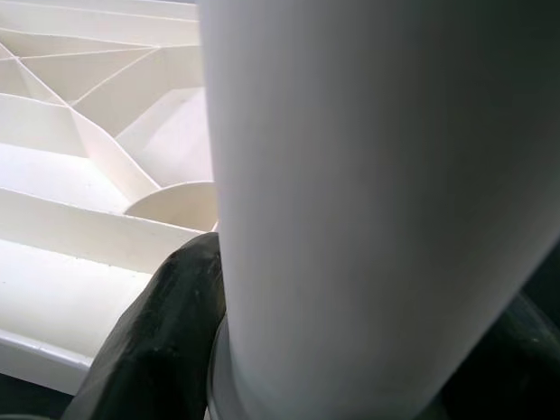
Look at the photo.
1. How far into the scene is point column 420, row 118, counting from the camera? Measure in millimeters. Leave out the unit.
41
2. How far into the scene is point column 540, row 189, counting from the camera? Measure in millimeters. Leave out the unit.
47
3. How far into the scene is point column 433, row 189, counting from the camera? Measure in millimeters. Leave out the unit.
45
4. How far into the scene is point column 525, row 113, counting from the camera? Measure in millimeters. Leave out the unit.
41
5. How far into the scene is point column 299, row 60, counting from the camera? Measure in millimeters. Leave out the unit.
41
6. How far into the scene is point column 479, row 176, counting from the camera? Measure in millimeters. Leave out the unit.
45
